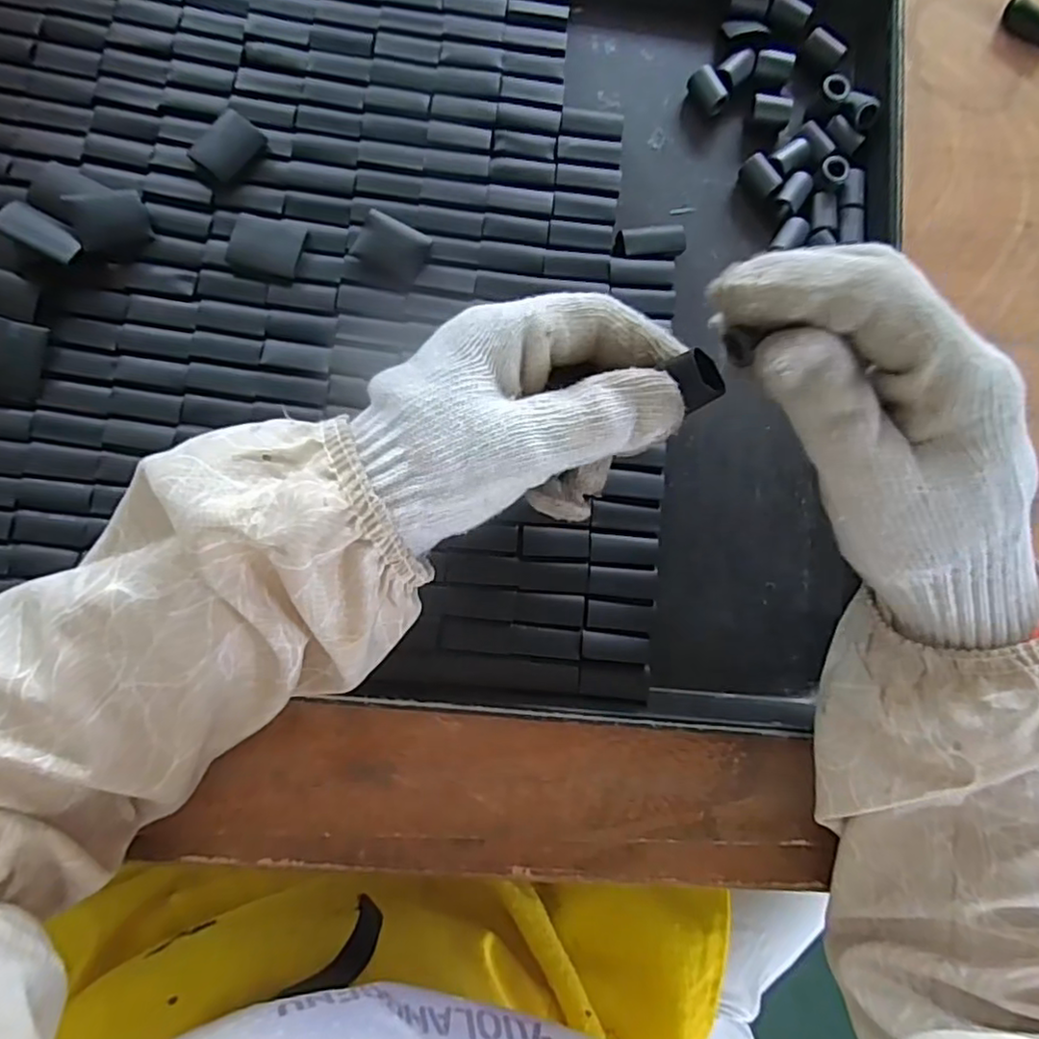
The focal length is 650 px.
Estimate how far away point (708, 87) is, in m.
0.332
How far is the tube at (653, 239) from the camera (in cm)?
32.0
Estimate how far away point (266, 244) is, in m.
0.300
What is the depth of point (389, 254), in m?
0.300
